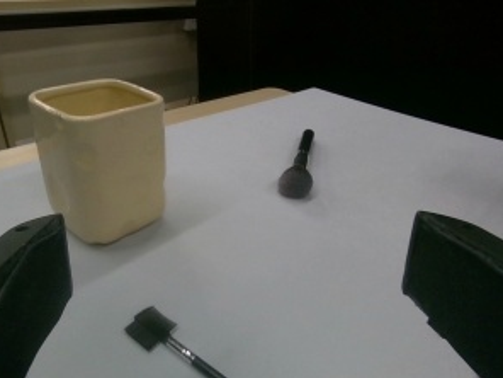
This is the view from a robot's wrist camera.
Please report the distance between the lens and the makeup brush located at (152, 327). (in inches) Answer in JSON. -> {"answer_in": 9.1}
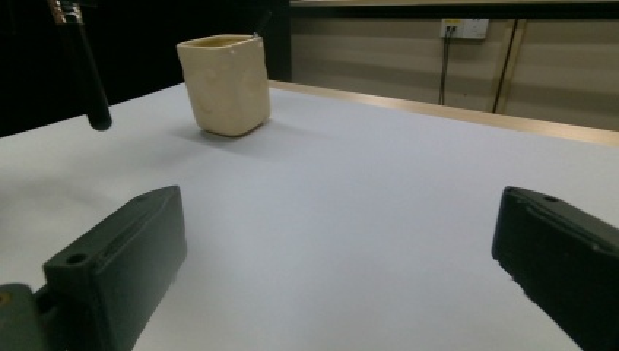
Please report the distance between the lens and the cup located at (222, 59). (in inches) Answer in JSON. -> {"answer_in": 13.4}
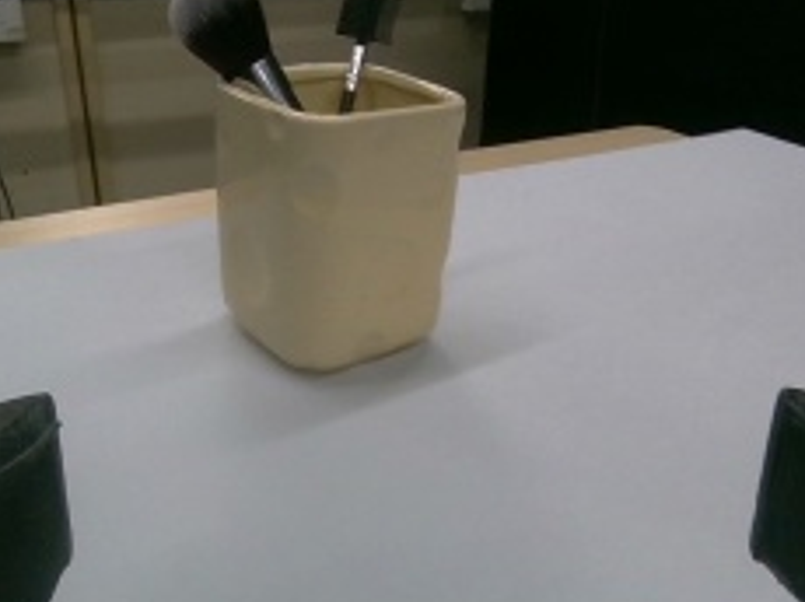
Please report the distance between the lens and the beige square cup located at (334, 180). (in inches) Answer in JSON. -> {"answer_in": 10.6}
